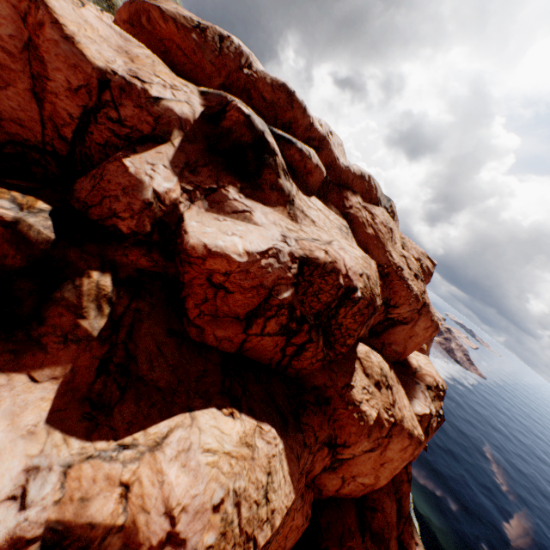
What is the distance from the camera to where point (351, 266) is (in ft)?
65.2

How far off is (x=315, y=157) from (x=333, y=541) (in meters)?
34.3

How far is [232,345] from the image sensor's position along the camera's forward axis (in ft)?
54.3

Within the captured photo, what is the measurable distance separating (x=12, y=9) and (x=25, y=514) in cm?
2286

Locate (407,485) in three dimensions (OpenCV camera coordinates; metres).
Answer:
(16.22, 25.67, 33.59)

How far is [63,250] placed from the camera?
12.8 m

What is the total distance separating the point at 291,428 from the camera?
54.0 feet

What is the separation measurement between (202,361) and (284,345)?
209 inches

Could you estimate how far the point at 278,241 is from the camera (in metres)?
17.6

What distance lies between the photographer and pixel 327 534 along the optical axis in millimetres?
24375

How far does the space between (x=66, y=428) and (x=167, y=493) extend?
4.58 meters

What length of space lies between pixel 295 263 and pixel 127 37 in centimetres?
1937

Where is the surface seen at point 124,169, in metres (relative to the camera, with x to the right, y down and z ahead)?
(-8.13, -5.68, 14.83)

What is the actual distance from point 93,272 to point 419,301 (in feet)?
106

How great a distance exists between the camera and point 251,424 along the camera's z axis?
13641 mm

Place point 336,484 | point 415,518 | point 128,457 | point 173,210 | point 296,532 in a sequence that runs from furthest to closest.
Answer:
point 415,518, point 336,484, point 296,532, point 173,210, point 128,457

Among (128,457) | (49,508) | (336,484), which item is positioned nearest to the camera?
(49,508)

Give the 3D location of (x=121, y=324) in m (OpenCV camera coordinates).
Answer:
(-7.47, 2.40, 13.38)

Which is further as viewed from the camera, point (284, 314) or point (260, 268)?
point (284, 314)

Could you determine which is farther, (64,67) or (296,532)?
(296,532)

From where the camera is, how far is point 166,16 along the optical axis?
865 inches

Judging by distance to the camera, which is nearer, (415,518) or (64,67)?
(64,67)

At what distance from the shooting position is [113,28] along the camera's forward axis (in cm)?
1839
